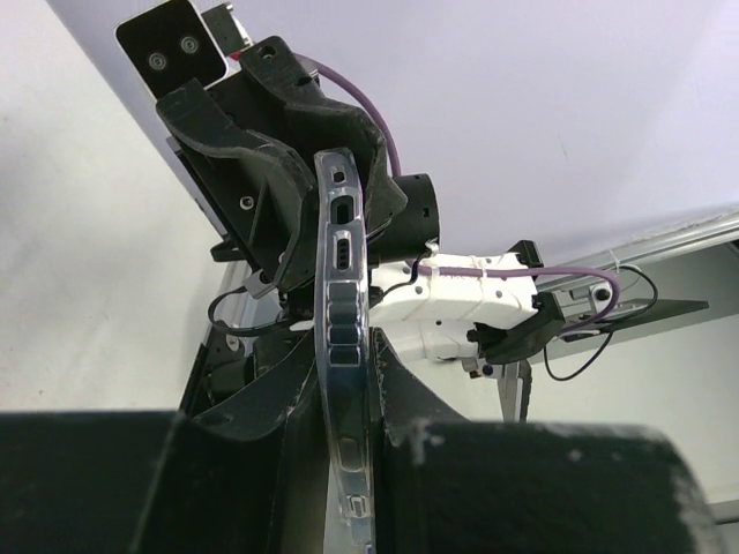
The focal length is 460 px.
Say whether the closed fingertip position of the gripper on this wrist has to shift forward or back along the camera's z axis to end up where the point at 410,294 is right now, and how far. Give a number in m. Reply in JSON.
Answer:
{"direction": "forward", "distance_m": 0.266}

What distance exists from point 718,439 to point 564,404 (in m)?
0.691

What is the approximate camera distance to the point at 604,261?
802 mm

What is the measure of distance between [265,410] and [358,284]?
37 millimetres

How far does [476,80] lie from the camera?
637 millimetres

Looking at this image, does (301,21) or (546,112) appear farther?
(546,112)

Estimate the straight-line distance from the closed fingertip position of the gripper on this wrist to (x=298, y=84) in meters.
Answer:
0.110

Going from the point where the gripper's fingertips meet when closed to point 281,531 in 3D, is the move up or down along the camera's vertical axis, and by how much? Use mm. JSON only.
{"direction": "down", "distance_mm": 21}

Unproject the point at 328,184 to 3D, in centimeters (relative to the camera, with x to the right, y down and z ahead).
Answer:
(-1.0, -2.6, 12.1)

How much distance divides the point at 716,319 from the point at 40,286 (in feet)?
10.240

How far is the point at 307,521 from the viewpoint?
0.288 feet

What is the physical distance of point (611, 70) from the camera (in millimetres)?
633

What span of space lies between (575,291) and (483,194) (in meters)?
0.267

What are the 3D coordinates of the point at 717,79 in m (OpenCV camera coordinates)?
(0.501, -0.291, 0.642)

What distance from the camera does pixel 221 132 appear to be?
18.1cm

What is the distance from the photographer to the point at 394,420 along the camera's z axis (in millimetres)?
75

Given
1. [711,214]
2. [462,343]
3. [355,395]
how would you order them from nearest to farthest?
[355,395] → [462,343] → [711,214]

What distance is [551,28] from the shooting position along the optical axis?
1.959 feet

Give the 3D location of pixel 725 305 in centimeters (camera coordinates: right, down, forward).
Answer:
(206.0, 13.3, 257.6)

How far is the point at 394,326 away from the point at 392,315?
66 mm

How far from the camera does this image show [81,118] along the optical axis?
1.648 ft

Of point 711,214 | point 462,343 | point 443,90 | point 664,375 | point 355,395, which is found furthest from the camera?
point 664,375

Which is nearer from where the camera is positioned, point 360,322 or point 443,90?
point 360,322

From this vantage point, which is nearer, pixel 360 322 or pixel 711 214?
pixel 360 322

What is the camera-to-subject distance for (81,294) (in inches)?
17.02

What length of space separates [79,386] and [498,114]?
0.627 meters

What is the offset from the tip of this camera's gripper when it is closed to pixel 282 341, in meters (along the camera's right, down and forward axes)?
(-0.095, 0.052, 0.385)
